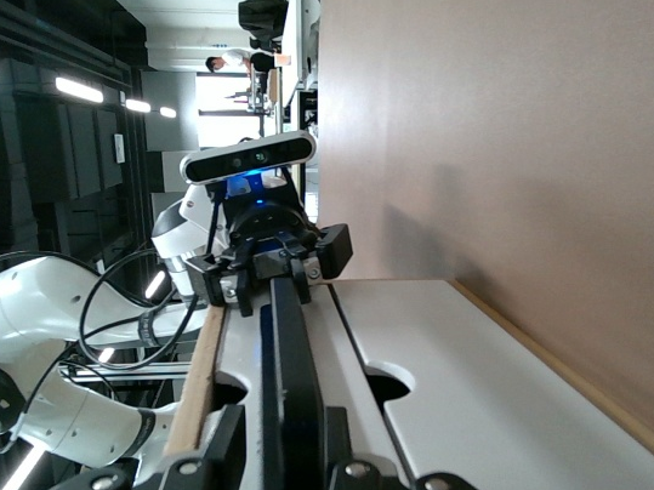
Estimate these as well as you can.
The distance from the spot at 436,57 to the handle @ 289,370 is 38.0cm.
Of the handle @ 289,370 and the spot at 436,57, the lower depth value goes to the handle @ 289,370.
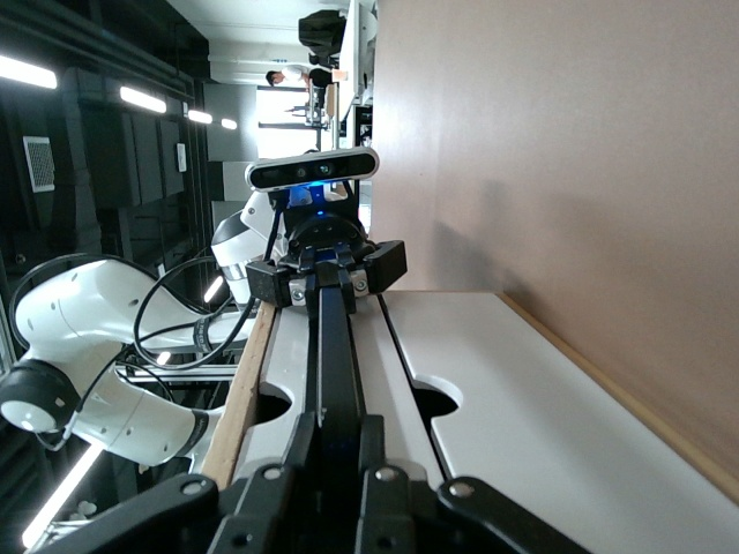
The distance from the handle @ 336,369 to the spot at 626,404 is 14.9cm.
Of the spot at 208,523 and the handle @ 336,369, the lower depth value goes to the spot at 208,523.
